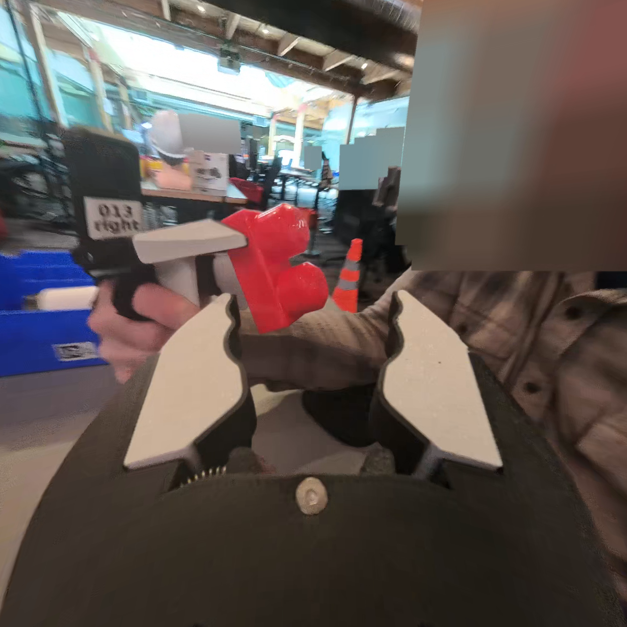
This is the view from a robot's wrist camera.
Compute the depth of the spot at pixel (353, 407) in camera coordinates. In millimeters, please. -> 366 millimeters.
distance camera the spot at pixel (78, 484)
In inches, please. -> 2.1 inches.
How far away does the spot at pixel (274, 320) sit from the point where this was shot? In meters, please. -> 0.141 meters.
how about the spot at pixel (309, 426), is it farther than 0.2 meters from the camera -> Yes.
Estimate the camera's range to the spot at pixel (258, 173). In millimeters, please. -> 3224 millimeters.
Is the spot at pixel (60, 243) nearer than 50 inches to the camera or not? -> No.
